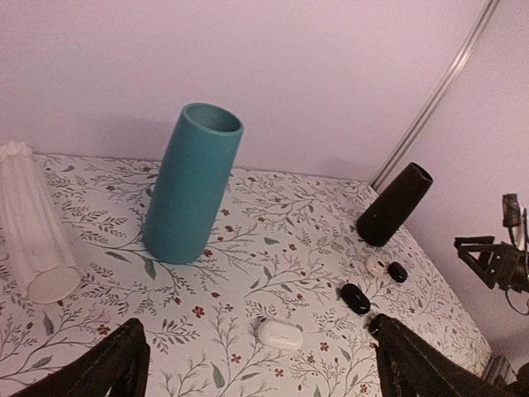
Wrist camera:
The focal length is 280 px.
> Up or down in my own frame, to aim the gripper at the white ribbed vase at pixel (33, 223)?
Move the gripper down.
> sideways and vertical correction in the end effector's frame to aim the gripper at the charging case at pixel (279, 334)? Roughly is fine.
Move 1 inch right and 9 inches down.
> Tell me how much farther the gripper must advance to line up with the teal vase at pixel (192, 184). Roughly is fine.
8 inches.
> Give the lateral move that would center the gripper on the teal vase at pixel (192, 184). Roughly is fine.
3 inches left.
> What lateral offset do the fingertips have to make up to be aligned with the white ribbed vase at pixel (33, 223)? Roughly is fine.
10 inches left.
